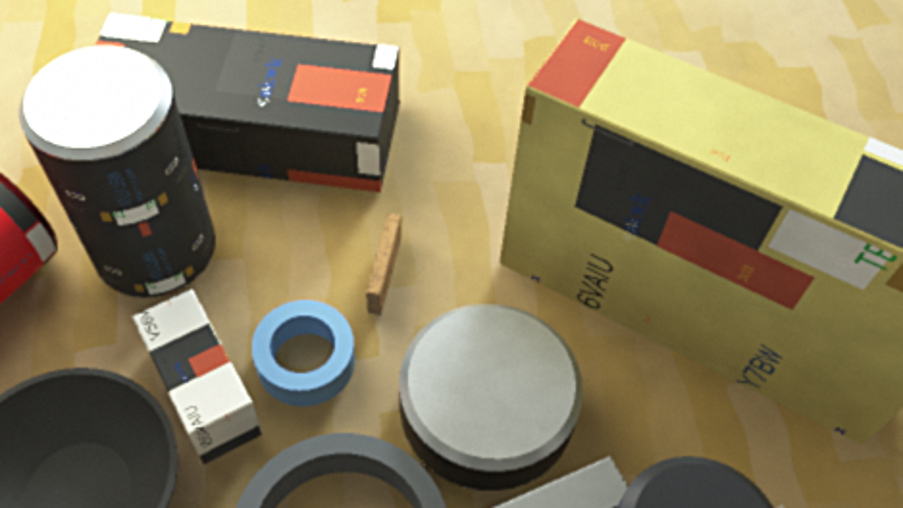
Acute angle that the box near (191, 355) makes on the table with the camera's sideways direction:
59 degrees
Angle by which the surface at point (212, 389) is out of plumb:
90 degrees
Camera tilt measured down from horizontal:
57 degrees
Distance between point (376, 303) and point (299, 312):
4 cm
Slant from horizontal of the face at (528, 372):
0 degrees
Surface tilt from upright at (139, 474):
58 degrees
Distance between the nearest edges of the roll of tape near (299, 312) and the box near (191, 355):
1 cm
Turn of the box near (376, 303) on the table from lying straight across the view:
79 degrees
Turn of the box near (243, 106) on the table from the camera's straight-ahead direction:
86 degrees
